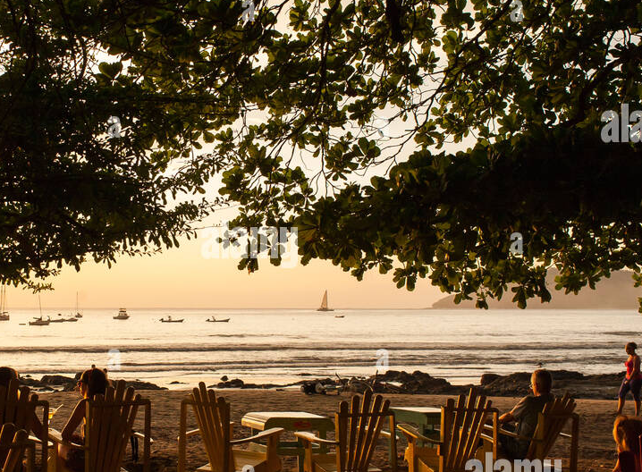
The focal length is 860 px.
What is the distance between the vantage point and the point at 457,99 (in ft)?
32.7

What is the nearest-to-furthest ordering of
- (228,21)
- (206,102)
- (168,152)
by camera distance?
(228,21) < (206,102) < (168,152)

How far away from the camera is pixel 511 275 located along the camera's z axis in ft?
34.9

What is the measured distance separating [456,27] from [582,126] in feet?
5.43

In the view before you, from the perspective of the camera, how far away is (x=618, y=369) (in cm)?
4935

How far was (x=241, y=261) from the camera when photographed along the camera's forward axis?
308 inches

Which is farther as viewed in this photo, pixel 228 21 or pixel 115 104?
pixel 115 104

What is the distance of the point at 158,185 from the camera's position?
848 cm

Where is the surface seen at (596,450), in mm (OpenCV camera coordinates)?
(4162, 3253, 13265)

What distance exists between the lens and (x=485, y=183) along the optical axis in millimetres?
7144

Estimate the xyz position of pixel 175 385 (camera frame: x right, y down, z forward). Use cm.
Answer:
(-609, 628, 3550)

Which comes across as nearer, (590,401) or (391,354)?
(590,401)

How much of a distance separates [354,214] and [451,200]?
0.84 metres

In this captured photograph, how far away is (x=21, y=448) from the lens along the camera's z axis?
5373 millimetres

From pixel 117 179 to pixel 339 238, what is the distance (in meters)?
2.03

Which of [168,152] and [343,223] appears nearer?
[343,223]

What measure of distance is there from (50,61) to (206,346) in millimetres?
59077

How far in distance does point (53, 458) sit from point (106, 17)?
4.74m

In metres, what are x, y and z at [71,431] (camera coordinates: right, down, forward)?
(-2.50, 1.97, 8.41)

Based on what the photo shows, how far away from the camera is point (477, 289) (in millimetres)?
10151

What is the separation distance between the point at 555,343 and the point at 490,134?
67332 millimetres

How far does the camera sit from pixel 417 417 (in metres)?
11.1

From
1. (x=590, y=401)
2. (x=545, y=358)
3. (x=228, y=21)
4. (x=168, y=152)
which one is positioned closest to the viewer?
(x=228, y=21)
